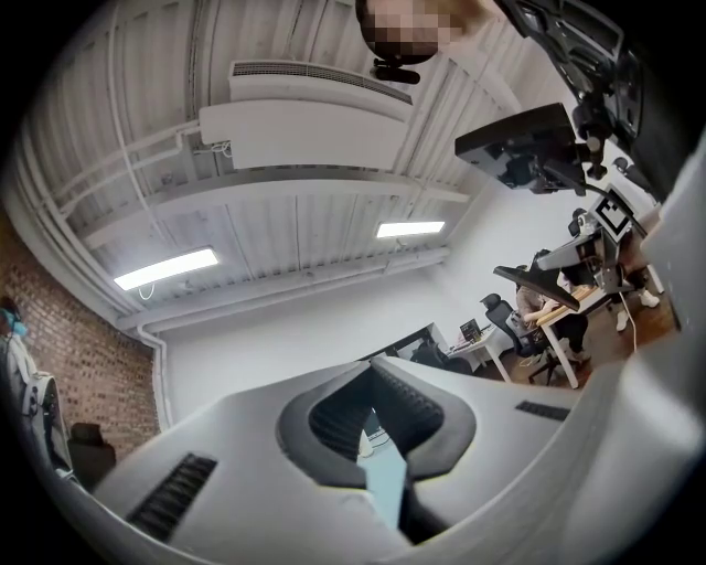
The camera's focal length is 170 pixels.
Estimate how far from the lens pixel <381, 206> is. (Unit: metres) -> 2.207
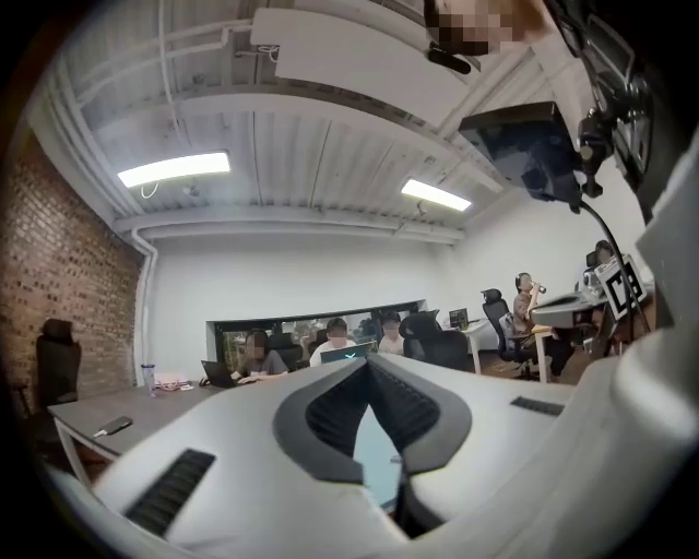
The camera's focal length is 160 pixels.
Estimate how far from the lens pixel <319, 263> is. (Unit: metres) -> 2.412
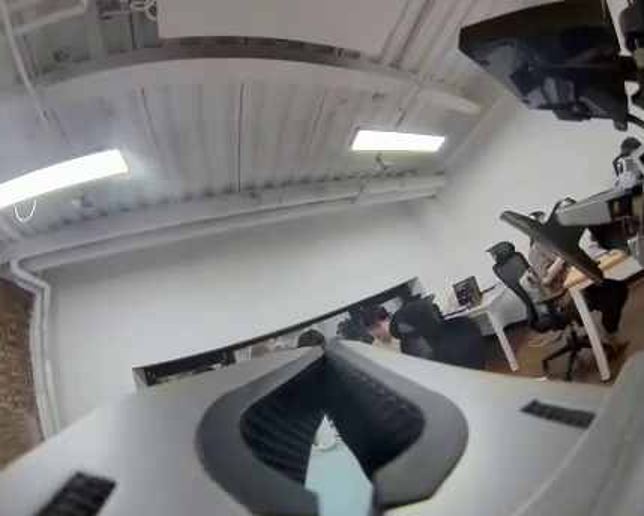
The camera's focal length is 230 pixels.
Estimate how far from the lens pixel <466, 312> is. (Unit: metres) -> 2.032
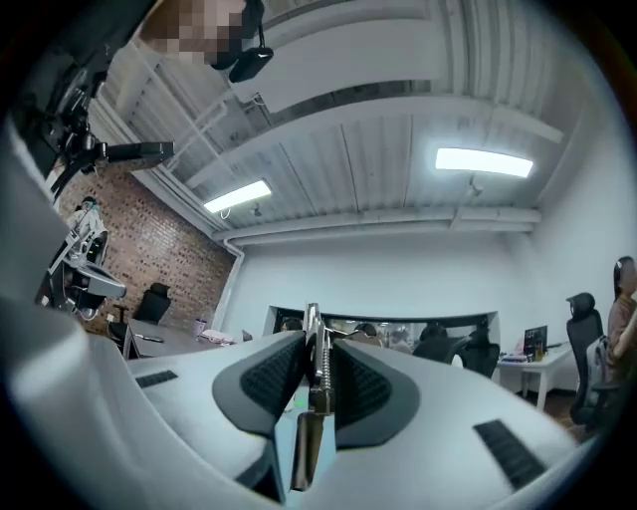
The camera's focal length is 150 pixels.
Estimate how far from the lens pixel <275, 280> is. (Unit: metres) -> 2.531
